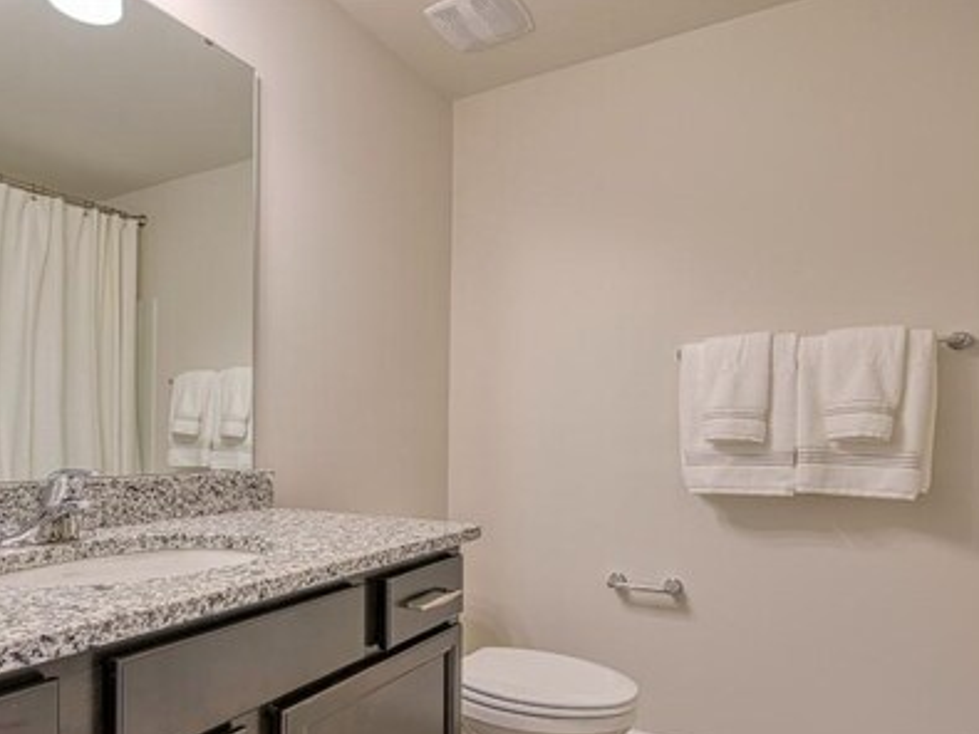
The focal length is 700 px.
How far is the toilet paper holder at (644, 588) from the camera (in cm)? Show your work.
Opposite edges: (605, 582), (685, 590)
True size ≈ 24.6 cm
Apparent size = sqrt((685 - 605)^2 + (590 - 582)^2) = 80 px
Distance from the camera = focal length * true size / apparent size = 700 * 24.6 / 80 = 215.2 cm
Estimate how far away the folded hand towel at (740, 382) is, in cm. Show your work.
Opposite edges: (737, 335), (734, 445)
True size ≈ 30.1 cm
Apparent size = sqrt((737 - 734)^2 + (445 - 335)^2) = 110 px
Distance from the camera = focal length * true size / apparent size = 700 * 30.1 / 110 = 191.5 cm
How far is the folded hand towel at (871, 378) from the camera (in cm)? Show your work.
Opposite edges: (865, 326), (865, 444)
True size ≈ 29.5 cm
Apparent size = 444 - 326 = 118 px
Distance from the camera = focal length * true size / apparent size = 700 * 29.5 / 118 = 175.0 cm
